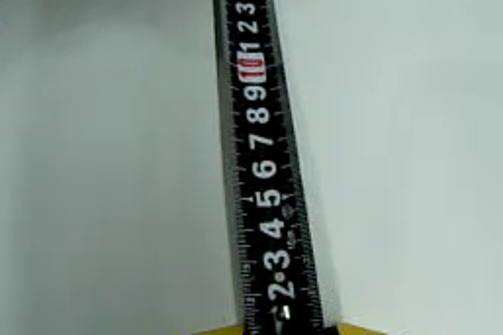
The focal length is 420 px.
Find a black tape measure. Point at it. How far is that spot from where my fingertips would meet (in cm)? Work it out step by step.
Where the fingertips would meet: at (302, 309), depth ≈ 12.5 cm
Black tape measure: at (282, 322), depth ≈ 10.5 cm
Ahead = object depth − fingertip depth = 10.5 − 12.5 = -2.0 cm
Right of the fingertips ≈ -0.6 cm
Down from the fingertips ≈ -0.6 cm
Distance = √(ahead² + right² + down²) = √((-2.0)² + (-0.6)² + (-0.6)²) = 2.2 cm
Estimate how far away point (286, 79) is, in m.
0.157
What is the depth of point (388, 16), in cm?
16.5
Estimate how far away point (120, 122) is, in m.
0.155
